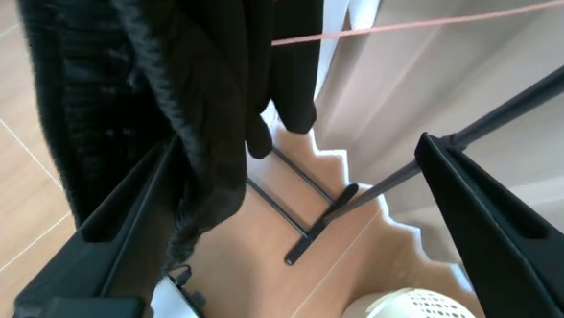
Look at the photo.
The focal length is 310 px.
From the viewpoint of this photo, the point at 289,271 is 114.3 cm away.
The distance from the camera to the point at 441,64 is 60.4 cm.
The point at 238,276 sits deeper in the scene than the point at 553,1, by 73.9 cm.
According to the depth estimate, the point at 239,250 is 115.1 cm from the camera.
